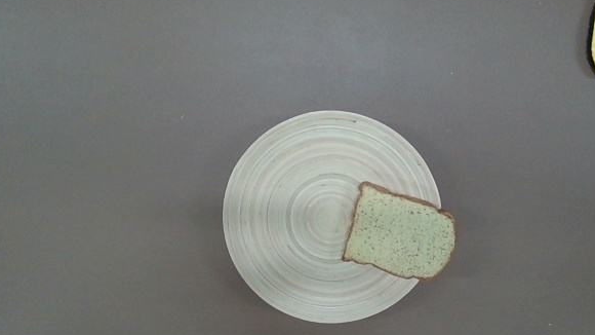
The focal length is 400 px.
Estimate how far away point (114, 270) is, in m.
0.611
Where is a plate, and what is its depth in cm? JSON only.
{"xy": [288, 225], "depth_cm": 57.6}
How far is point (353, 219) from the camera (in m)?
0.557
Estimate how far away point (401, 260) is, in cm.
54.7
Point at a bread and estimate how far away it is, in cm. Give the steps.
Pixel: (399, 231)
Edges: (352, 220), (453, 250)
Apparent size = √((453 - 352)² + (250 - 220)²) = 105 px
Actual size ≈ 14.1 cm
Distance = focal length × actual size / apparent size = 400 × 14.1 / 105 = 53.7 cm
